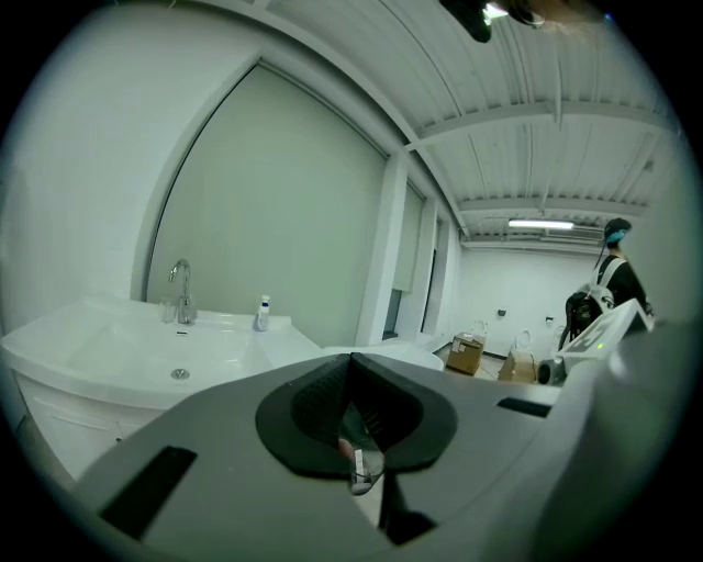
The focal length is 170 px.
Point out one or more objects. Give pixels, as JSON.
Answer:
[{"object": "person", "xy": [610, 280]}]

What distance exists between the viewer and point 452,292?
306.7cm

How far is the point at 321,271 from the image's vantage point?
3.724 feet

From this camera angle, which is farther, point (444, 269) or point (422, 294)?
point (444, 269)

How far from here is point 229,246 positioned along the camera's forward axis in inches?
28.47

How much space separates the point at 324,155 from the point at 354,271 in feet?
3.048

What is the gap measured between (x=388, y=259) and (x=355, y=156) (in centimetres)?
95.7

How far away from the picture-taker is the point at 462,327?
10.576 ft

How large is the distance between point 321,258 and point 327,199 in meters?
0.429

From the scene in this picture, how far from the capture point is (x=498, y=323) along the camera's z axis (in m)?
2.805

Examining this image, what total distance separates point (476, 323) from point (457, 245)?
1756 millimetres

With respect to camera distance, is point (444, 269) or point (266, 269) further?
point (444, 269)

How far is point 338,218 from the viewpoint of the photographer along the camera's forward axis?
119.7 cm

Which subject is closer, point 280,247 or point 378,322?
point 280,247

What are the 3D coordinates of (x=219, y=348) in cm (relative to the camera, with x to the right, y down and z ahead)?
(-47.8, 26.3, 48.9)

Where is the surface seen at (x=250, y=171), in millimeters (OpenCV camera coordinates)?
(-537, -578, 737)

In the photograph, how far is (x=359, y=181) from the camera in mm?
1311

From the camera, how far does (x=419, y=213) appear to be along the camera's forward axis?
216.7cm
